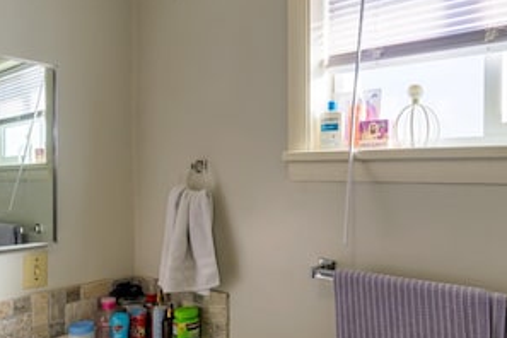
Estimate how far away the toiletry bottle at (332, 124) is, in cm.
128.7
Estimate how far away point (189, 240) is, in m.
1.499
